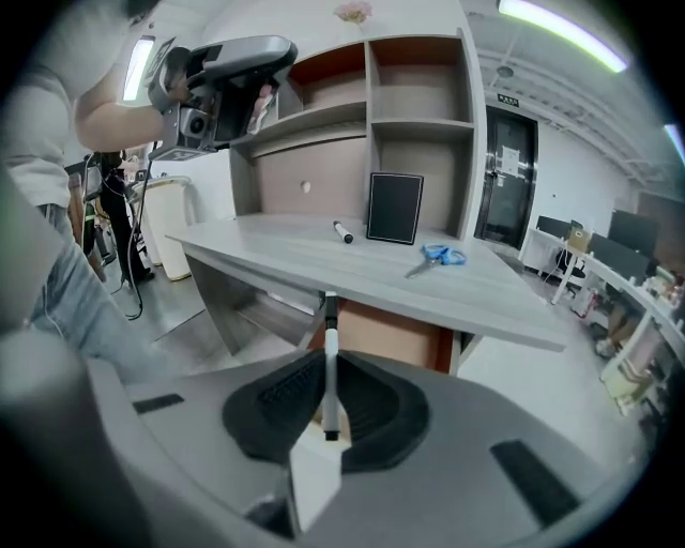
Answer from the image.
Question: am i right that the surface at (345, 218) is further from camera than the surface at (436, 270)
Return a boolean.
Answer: True

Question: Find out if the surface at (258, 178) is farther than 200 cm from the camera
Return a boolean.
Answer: False

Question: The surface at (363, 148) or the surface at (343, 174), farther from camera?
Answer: The surface at (343, 174)

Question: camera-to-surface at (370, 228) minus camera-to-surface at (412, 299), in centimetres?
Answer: 15.6 cm

